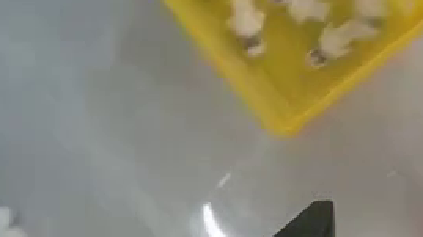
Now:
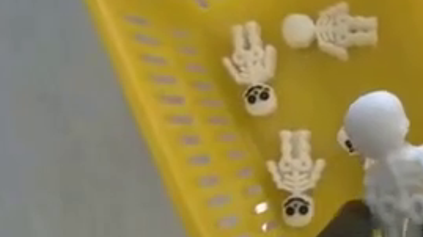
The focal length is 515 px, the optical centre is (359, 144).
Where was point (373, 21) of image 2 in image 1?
out of view
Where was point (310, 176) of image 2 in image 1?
[257, 24]
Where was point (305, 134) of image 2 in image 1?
out of view
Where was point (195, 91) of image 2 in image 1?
out of view
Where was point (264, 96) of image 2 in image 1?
out of view
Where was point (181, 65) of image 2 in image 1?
out of view
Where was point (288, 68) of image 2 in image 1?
out of view
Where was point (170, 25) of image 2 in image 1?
out of view
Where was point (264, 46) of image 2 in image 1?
out of view
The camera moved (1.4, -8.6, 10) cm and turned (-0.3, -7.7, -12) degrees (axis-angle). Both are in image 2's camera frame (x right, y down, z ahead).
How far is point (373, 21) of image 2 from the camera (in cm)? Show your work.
Same point in image 1: out of view, so can't triangulate
Depth ≈ 18.4 cm
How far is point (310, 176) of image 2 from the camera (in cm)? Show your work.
Same point in image 1: (257, 24)
Lens distortion: small
Corrected for the turn = (257, 24) rotated by (0.3, 7.7, 12) degrees = (354, 12)
Parallax in y = 12 − 176 = -164 px
Pixels from centre = 12 − 144 = -132 px
Depth = (focal length × move down − pixels from centre × move ahead) ÷ parallax = (515 × (-8.6) − (-132) × 10) ÷ (-164) = (-4429 − (-1320)) ÷ (-164) = -3109 ÷ (-164) = 19.0 cm
